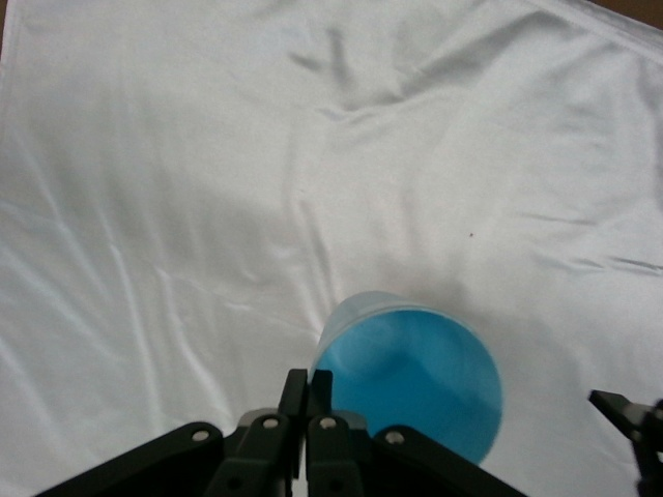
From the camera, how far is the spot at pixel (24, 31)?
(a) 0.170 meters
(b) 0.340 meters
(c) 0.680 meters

b

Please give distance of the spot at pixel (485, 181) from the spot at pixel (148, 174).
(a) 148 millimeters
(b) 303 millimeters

b

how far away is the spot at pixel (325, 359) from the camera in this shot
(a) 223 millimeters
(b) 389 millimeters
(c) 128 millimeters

a

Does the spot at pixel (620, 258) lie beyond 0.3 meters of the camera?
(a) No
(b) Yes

b

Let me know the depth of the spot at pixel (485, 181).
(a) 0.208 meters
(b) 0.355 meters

b

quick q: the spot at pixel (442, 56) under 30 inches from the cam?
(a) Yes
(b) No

a

